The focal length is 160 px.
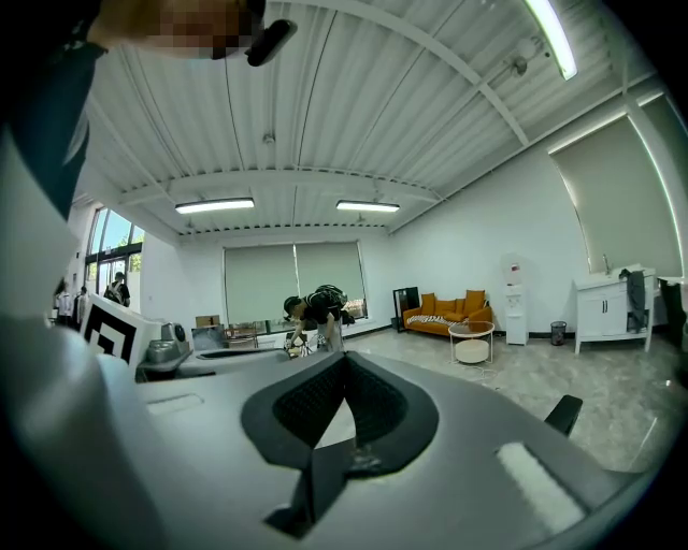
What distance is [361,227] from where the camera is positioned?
417.7 cm

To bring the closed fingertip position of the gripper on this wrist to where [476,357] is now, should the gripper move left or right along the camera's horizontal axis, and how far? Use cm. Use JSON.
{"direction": "right", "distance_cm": 151.6}

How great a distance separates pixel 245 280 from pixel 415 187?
12.749ft

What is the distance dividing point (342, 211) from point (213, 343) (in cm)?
356.7

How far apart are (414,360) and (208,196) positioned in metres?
3.827

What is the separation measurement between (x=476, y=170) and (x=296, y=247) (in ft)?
12.616

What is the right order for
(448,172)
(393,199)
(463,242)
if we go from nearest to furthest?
1. (448,172)
2. (463,242)
3. (393,199)

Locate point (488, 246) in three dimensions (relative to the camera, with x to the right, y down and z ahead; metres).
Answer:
(2.212, -0.409, 2.076)

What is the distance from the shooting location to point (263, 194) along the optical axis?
2.191 meters

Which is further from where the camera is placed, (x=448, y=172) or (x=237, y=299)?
(x=237, y=299)

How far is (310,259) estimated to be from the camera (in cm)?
378.1

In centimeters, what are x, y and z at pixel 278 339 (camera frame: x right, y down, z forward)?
(-136.2, 133.0, 290.9)

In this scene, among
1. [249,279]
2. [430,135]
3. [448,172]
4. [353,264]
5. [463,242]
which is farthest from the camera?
[353,264]

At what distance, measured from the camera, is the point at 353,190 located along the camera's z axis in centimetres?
222.0

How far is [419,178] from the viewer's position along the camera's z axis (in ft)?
7.571

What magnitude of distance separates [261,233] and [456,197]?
4.029 metres

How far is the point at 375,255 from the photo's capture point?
13.738ft

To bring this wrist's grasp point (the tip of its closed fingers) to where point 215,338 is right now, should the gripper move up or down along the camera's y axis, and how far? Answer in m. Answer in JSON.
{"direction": "down", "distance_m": 1.183}

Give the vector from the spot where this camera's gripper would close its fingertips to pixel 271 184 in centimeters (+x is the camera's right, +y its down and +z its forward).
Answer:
(-94.4, -114.6, 164.7)

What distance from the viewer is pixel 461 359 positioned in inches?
63.04

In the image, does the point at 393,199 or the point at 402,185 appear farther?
the point at 393,199

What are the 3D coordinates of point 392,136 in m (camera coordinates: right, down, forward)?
(0.502, -1.529, 1.481)

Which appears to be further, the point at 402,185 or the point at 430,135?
the point at 402,185

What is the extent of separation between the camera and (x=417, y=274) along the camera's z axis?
3615 mm

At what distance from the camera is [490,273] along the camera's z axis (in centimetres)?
207.7

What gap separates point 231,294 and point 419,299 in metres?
4.270

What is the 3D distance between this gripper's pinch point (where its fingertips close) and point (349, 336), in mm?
3773
